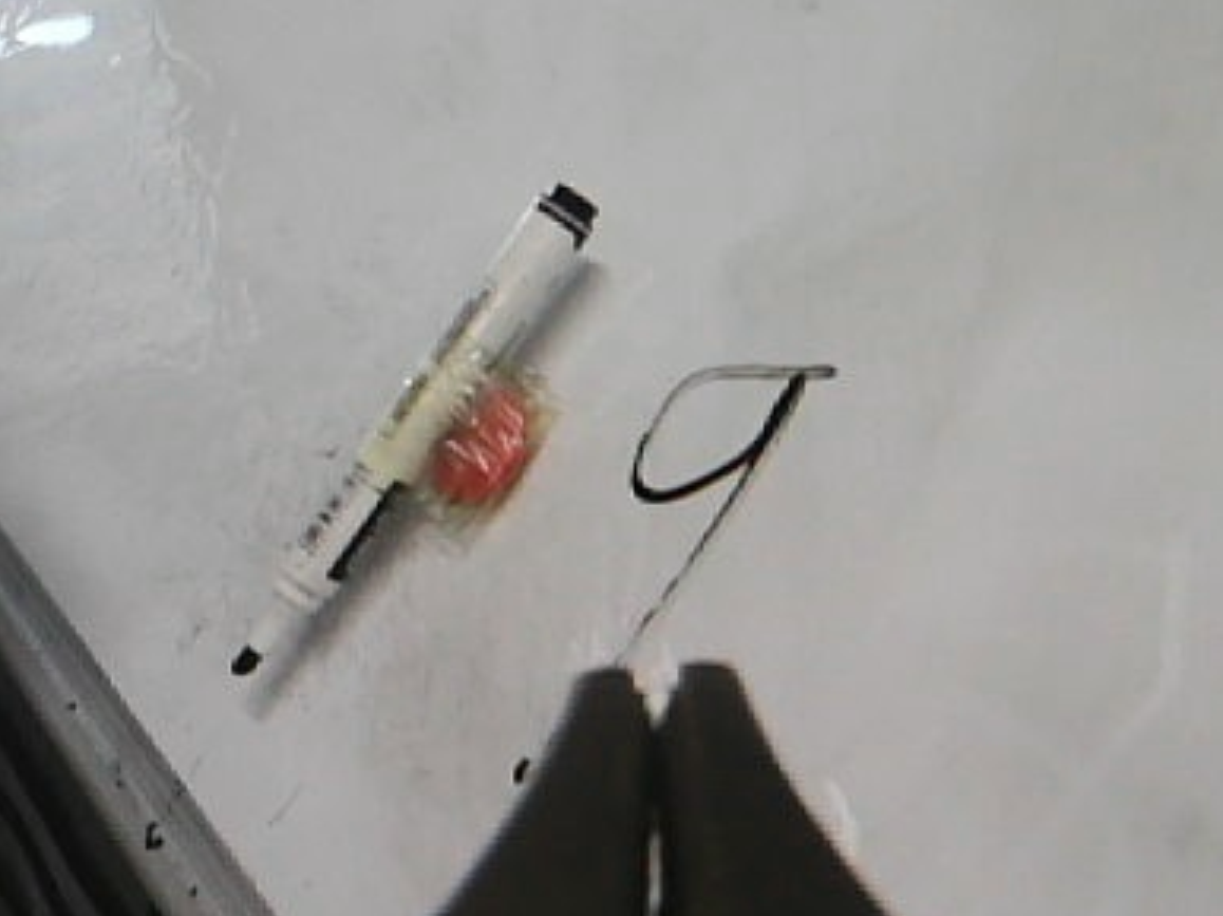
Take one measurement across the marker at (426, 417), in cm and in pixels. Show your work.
True size ≈ 13.7 cm
Edges: (246, 673), (583, 197)
Size in pixels = √((583 − 246)² + (673 − 197)²) = 583 px
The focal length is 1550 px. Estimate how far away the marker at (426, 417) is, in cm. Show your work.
Depth = focal length × true size ÷ size in pixels = 1550 × 13.7 ÷ 583 = 36.4 cm
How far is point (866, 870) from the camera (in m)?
0.277
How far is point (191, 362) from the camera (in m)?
0.468
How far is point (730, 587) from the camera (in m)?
0.319
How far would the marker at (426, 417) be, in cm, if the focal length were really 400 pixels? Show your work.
Depth = focal length × true size ÷ size in pixels = 400 × 13.7 ÷ 583 = 9.4 cm
